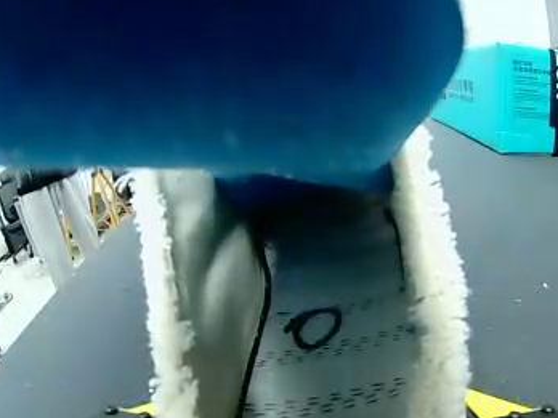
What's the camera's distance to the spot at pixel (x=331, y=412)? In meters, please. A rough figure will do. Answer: 0.09
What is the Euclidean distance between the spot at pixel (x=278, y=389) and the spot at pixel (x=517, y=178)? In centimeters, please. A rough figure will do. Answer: 31
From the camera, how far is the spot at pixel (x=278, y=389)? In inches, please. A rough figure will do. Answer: 4
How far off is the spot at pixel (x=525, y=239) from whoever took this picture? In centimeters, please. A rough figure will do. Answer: 17
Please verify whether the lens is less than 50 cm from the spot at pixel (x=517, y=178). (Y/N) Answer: Y
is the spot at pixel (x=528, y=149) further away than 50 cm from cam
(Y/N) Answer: N
